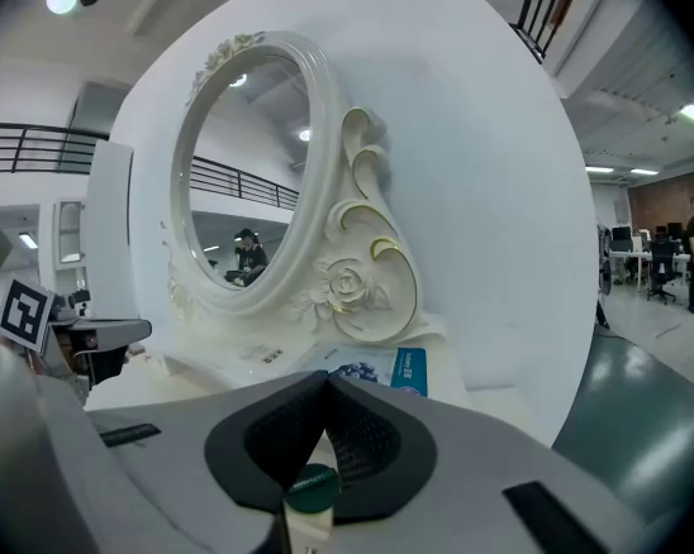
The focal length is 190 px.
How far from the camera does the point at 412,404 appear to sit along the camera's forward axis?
7.1 cm

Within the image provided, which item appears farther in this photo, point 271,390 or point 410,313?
point 410,313

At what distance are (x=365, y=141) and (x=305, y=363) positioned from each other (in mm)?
295

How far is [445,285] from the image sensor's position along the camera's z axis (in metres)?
0.24

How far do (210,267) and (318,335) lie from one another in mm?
328

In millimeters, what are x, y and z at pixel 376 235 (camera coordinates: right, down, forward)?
(37, -50, 229)

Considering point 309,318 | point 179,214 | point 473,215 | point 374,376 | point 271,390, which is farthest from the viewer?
point 179,214

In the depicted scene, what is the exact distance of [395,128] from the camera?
22.3 cm

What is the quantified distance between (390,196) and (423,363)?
21.7 centimetres

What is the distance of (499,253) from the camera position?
0.22 metres

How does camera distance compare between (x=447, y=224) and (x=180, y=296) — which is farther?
(x=180, y=296)

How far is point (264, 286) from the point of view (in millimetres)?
285

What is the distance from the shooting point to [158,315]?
0.57m

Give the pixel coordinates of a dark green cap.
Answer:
(313, 488)

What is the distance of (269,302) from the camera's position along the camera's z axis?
289 millimetres

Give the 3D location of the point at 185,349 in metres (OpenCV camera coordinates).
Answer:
(-0.304, 0.142, 0.279)

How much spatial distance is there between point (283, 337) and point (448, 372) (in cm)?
24.5

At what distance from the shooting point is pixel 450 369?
0.598 feet
